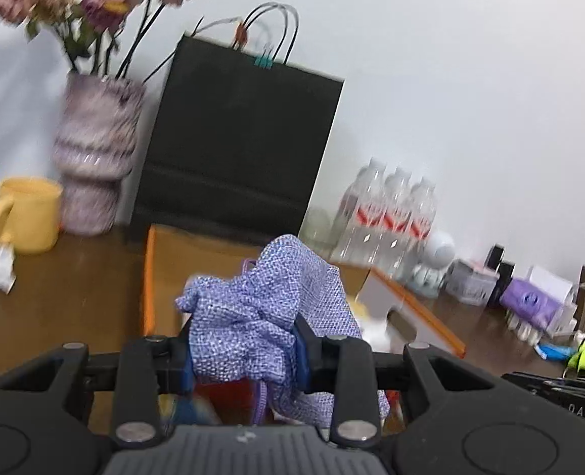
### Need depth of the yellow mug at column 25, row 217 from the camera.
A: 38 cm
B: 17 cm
A

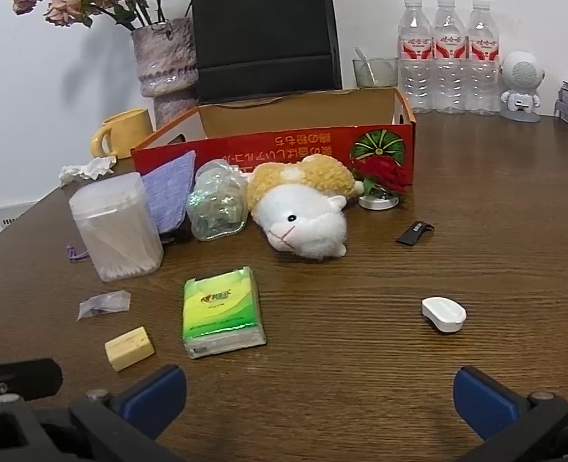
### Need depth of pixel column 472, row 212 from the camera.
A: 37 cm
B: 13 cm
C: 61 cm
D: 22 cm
A

